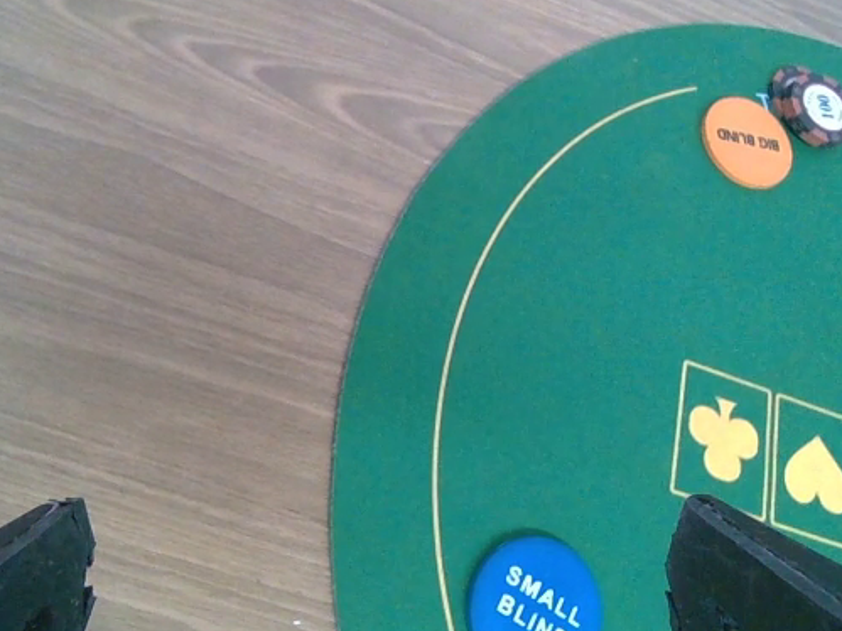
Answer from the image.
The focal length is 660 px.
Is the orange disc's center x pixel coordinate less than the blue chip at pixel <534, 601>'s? No
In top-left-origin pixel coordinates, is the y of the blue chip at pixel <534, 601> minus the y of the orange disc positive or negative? Positive
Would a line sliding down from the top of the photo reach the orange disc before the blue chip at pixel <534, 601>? Yes
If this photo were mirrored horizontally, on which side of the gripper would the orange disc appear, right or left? Left
